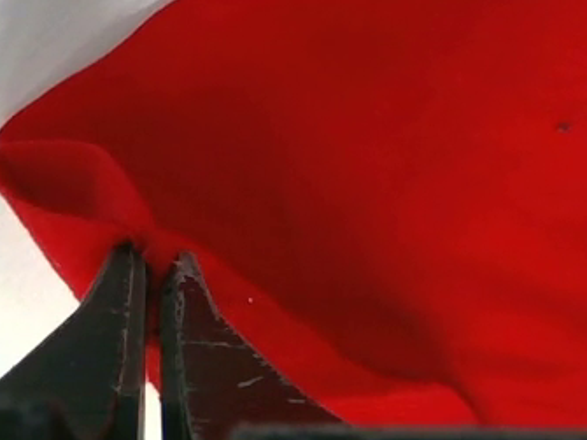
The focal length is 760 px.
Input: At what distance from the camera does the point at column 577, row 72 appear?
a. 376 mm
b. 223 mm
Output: b
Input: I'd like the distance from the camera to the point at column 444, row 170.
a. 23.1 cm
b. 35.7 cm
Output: a
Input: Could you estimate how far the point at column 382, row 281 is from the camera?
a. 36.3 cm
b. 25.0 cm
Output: b
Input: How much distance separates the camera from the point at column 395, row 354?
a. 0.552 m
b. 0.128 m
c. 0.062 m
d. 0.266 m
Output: d
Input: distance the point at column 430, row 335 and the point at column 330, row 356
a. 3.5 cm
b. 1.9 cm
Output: a
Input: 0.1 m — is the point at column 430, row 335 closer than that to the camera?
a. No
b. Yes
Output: a
